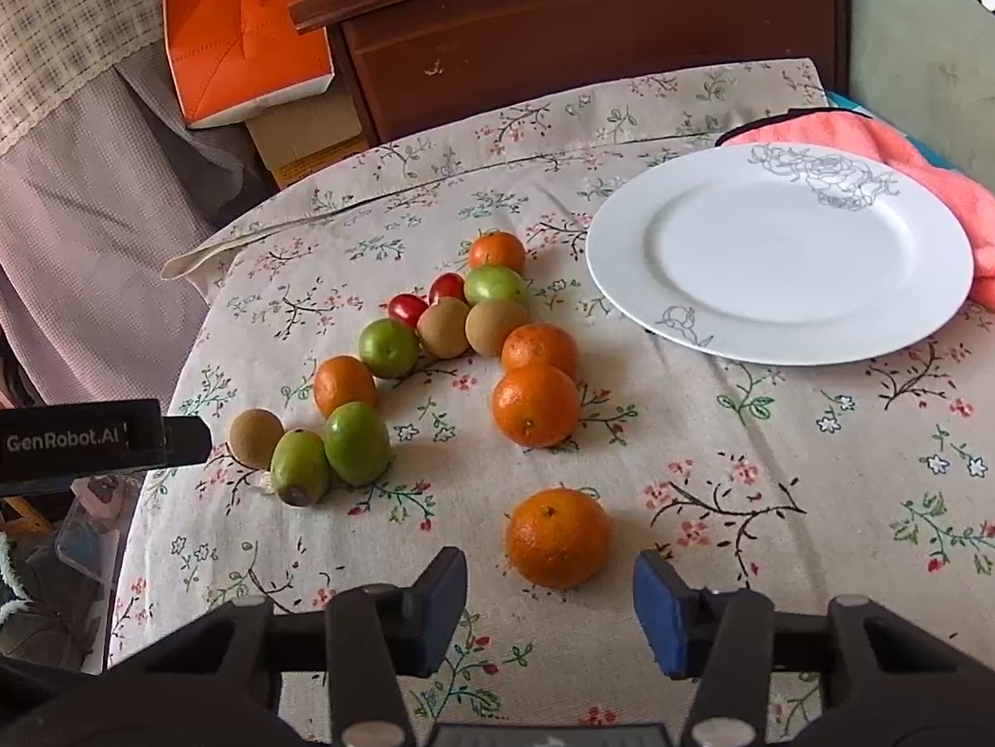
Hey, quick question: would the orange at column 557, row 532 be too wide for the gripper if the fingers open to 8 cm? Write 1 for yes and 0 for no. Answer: 0
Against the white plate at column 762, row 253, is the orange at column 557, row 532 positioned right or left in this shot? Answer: Left.
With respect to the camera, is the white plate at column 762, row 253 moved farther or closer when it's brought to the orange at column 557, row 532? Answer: Closer.
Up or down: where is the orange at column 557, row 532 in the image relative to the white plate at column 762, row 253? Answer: Down.
